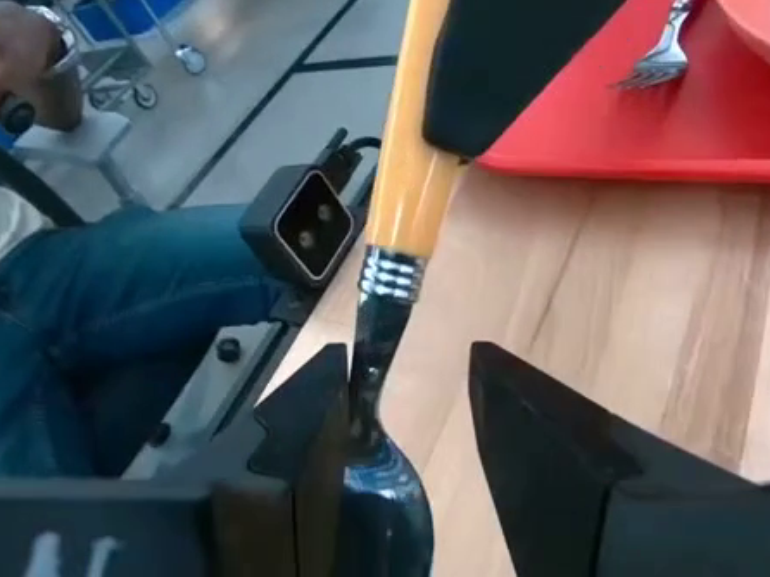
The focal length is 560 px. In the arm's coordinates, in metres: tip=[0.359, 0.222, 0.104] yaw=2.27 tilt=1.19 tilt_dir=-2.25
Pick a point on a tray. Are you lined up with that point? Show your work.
Tray: at (727, 126)
Spot straight below the gripper: (406, 363)
Offset right in the picture ≈ 0.121 m
Offset up in the picture ≈ 0.152 m
Picture right, in the arm's axes = (cos(yaw), sin(yaw)) = (cos(2.27), sin(2.27)) = (-0.644, 0.765)
Picture up, in the arm's axes = (-sin(yaw), cos(yaw)) = (-0.765, -0.644)
Move = offset right · picture right + offset up · picture up = 0.121 · (-0.644, 0.765) + 0.152 · (-0.765, -0.644) = (-0.194, -0.005) m
New position = tip + move = (0.359, 0.222) + (-0.194, -0.005) = (0.165, 0.217) m
Length of the move = √((-0.194)² + (-0.005)²) = 0.194 m
Lined up (within 0.02 m)? 0.194 ≥ 0.02, so no
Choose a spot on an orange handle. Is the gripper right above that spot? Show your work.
Orange handle: at (416, 168)
Spot straight below the gripper: (406, 363)
Offset right in the picture ≈ 0.014 m
Offset up in the picture ≈ 0.020 m
Picture right, in the arm's axes = (cos(yaw), sin(yaw)) = (cos(2.27), sin(2.27)) = (-0.644, 0.765)
Picture up, in the arm's axes = (-sin(yaw), cos(yaw)) = (-0.765, -0.644)
Move = offset right · picture right + offset up · picture up = 0.014 · (-0.644, 0.765) + 0.020 · (-0.765, -0.644) = (-0.024, -0.002) m
New position = tip + move = (0.359, 0.222) + (-0.024, -0.002) = (0.335, 0.220) m
Length of the move = √((-0.024)² + (-0.002)²) = 0.024 m
Lined up (within 0.02 m)? 0.024 ≥ 0.02, so no
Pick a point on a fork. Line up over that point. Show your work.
Fork: at (663, 66)
Spot straight below the gripper: (406, 363)
Offset right in the picture ≈ 0.115 m
Offset up in the picture ≈ 0.204 m
Picture right, in the arm's axes = (cos(yaw), sin(yaw)) = (cos(2.27), sin(2.27)) = (-0.644, 0.765)
Picture up, in the arm's axes = (-sin(yaw), cos(yaw)) = (-0.765, -0.644)
Move = offset right · picture right + offset up · picture up = 0.115 · (-0.644, 0.765) + 0.204 · (-0.765, -0.644) = (-0.230, -0.043) m
New position = tip + move = (0.359, 0.222) + (-0.230, -0.043) = (0.129, 0.179) m
Length of the move = √((-0.230)² + (-0.043)²) = 0.234 m
Lined up already (within 0.02 m)? 0.234 ≥ 0.02, so no
